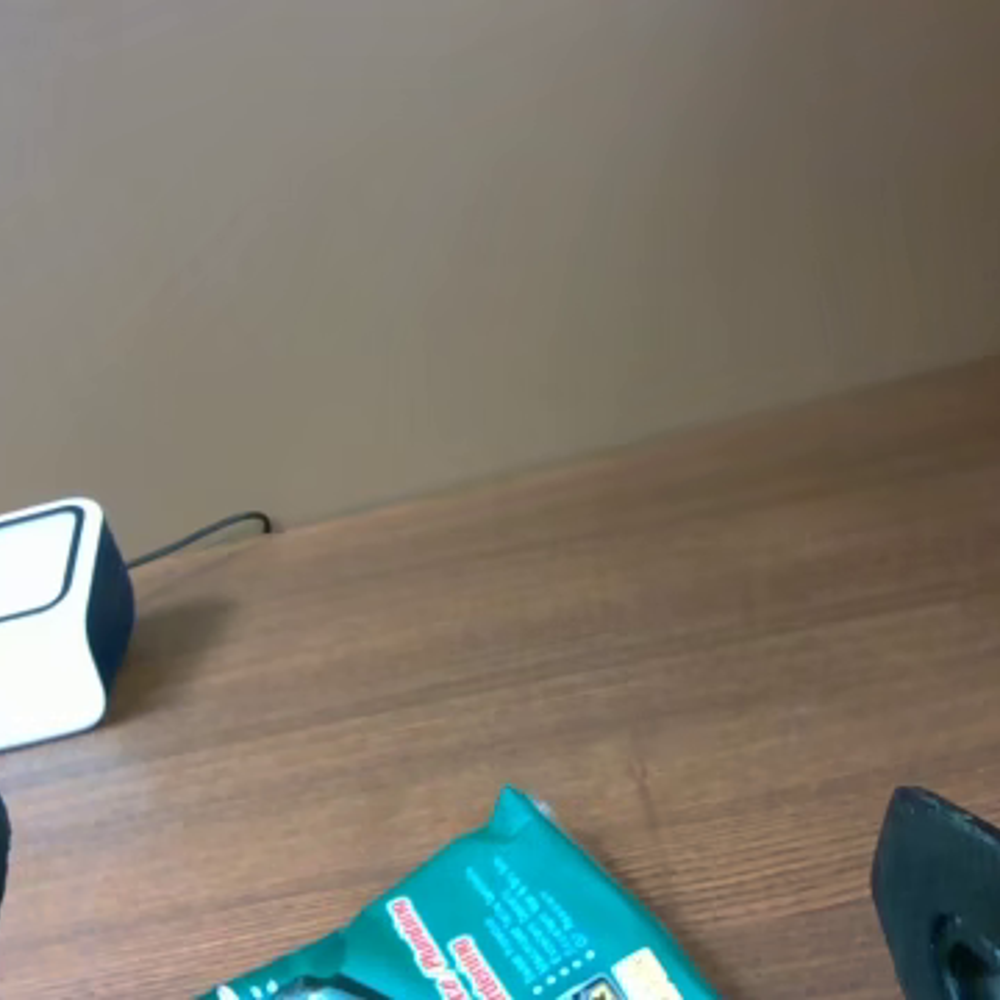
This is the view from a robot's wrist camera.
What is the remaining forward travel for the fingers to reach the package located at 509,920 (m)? 0.120 m
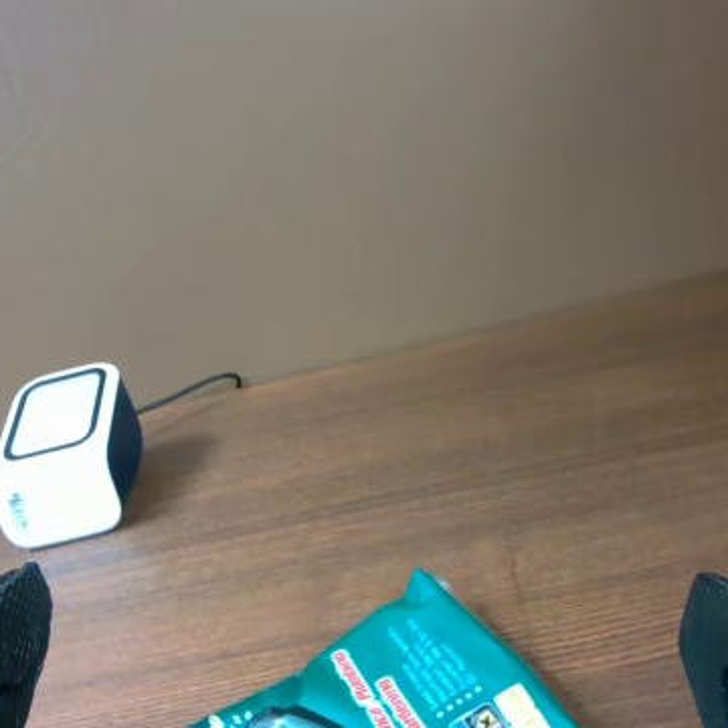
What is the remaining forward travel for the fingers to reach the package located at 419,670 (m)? 0.120 m
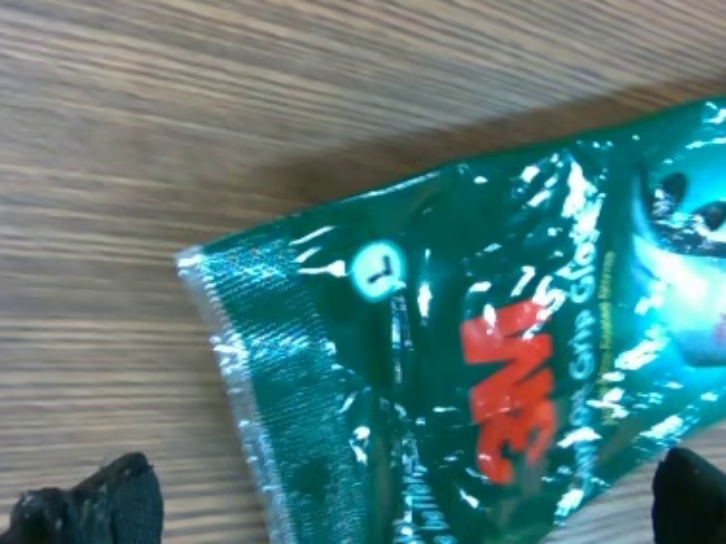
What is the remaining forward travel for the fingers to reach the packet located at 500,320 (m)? 0.081 m
